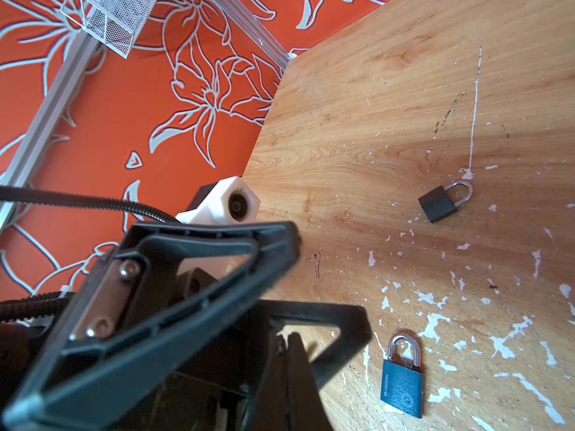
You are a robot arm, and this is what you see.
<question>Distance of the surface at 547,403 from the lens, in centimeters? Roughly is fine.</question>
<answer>18</answer>
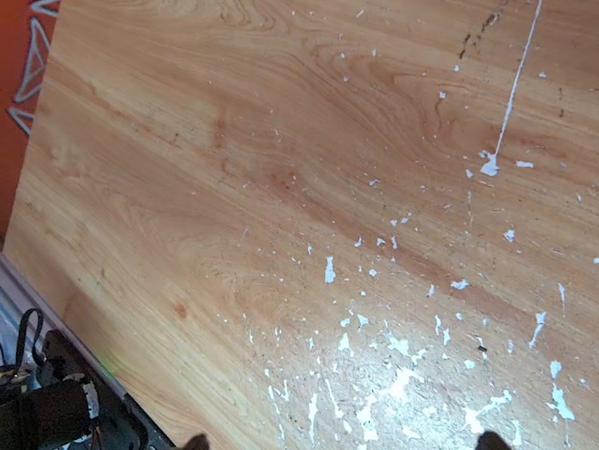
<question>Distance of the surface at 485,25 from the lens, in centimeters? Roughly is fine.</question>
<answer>26</answer>
